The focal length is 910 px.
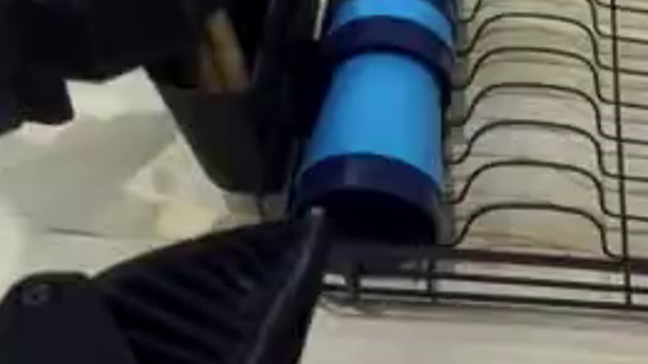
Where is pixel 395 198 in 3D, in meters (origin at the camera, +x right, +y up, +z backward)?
(0.038, -0.009, -0.486)

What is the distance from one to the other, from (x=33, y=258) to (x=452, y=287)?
226mm

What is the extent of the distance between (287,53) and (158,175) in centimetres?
12.7

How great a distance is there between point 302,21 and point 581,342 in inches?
9.30

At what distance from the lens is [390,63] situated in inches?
19.20

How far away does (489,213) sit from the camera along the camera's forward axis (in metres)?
0.535

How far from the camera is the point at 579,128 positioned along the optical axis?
0.561 m

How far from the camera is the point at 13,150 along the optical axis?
57.4 centimetres

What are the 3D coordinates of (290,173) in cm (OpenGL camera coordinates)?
(-1.7, 0.5, -53.0)

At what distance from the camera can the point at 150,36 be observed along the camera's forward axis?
374mm

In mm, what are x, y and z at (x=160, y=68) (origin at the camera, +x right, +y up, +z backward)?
(-74, 54, -452)

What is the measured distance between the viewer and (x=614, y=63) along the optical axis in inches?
23.08

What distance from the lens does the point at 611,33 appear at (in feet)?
1.967

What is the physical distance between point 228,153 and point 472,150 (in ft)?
0.518

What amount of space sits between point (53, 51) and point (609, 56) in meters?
0.371

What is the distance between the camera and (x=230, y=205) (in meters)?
0.547

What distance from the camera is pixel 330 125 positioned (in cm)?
46.9

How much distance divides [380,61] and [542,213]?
0.452 ft
